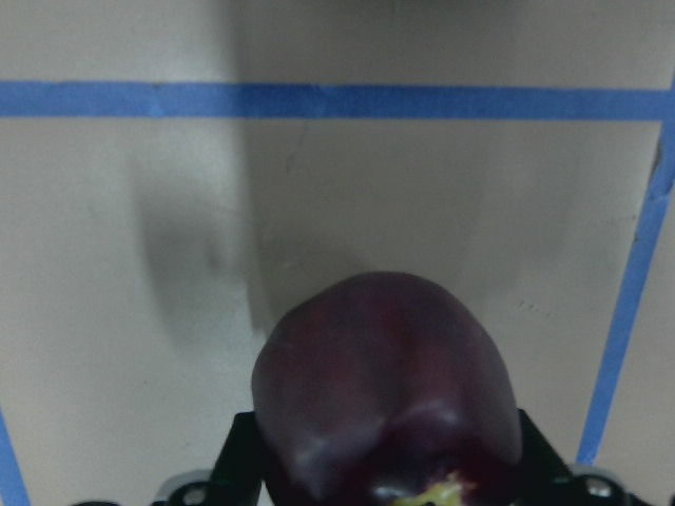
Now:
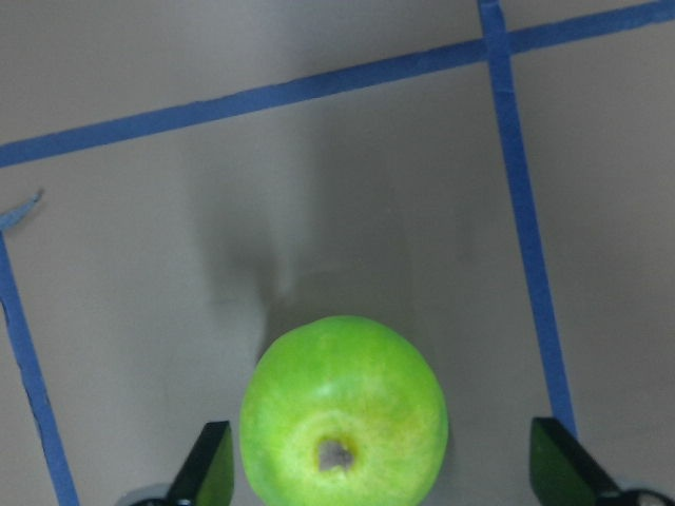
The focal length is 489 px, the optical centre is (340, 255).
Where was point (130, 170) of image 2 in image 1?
out of view
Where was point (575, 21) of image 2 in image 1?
out of view
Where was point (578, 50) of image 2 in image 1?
out of view
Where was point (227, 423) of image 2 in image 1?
on the gripper
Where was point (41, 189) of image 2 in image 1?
out of view
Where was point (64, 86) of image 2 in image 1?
out of view
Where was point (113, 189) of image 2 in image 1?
out of view
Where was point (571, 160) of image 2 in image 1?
out of view
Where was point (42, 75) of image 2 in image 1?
out of view
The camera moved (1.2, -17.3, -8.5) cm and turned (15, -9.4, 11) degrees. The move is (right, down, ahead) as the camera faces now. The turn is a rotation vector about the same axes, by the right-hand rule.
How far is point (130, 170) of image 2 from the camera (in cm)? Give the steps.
Match in image 1: out of view, so can't triangulate
Estimated depth ≈ 21.2 cm
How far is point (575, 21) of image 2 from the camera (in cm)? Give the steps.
Match in image 1: out of view, so can't triangulate
Estimated depth ≈ 20.6 cm
